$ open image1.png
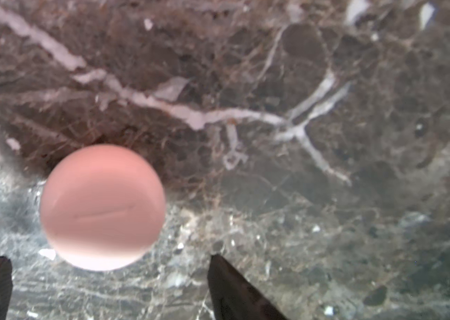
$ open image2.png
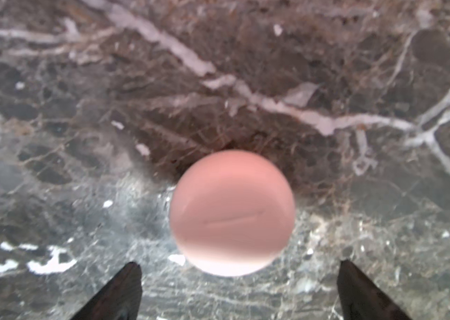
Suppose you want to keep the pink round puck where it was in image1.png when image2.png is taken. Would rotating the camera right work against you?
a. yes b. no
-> b
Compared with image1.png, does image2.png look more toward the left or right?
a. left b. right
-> a
